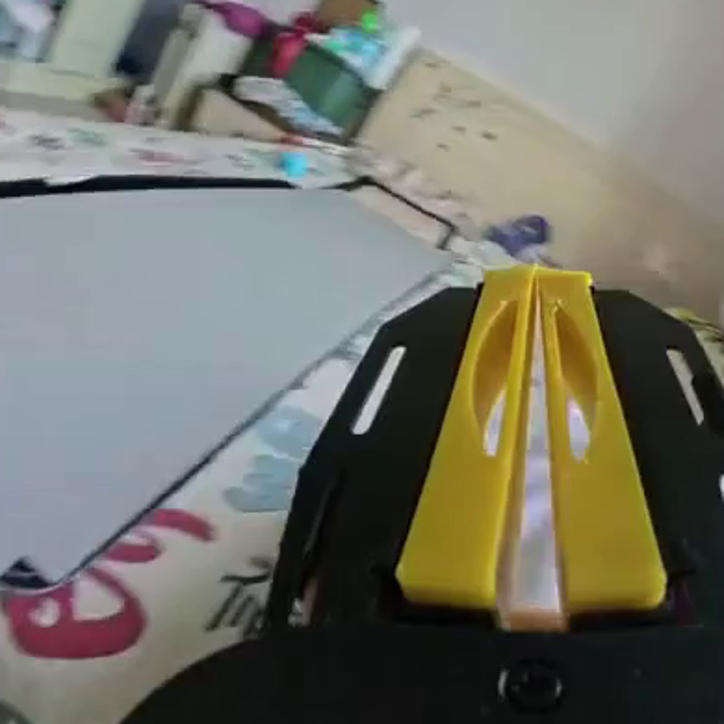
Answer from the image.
> The spot at <110, 344> from the spot at <613, 171>, distance in cm? Digits only.
274
> Depth to the spot at <110, 344>, please. Use cm. Digits only.
62
> From the camera, how far is the spot at <478, 13> in cm? Digits only.
256
> Which is more close to camera, the spot at <481, 143> or the spot at <244, 388>?
spot at <244, 388>
